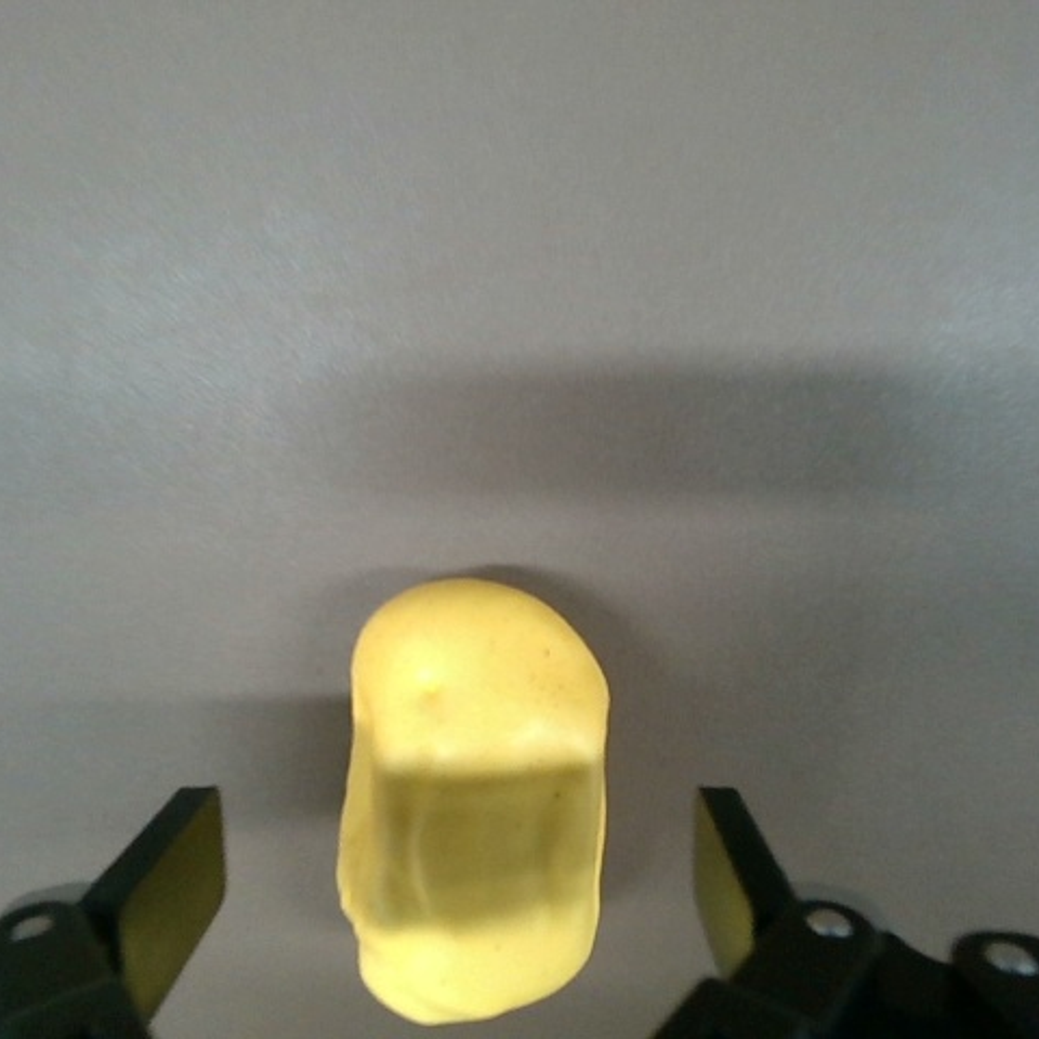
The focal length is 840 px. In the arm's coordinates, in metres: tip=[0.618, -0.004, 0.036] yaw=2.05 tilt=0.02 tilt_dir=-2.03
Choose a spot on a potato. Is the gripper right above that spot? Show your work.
Potato: at (472, 821)
Going straight down, the gripper lands at: (460, 845)
Gap right in the image ≈ 0.003 m
Gap up in the image ≈ 0.008 m
Image right, in the arm's axes = (cos(yaw), sin(yaw)) = (cos(2.05), sin(2.05)) = (-0.461, 0.887)
Image up, in the arm's axes = (-sin(yaw), cos(yaw)) = (-0.887, -0.461)
Move = gap right × image right + gap up × image up = 0.003 × (-0.461, 0.887) + 0.008 × (-0.887, -0.461) = (-0.008, -0.001) m
Goal = tip + move = (0.618, -0.004) + (-0.008, -0.001) = (0.610, -0.005) m
Distance to move = √((-0.008)² + (-0.001)²) = 0.008 m
Lined up (within 0.02 m)? 0.008 < 0.02, so yes
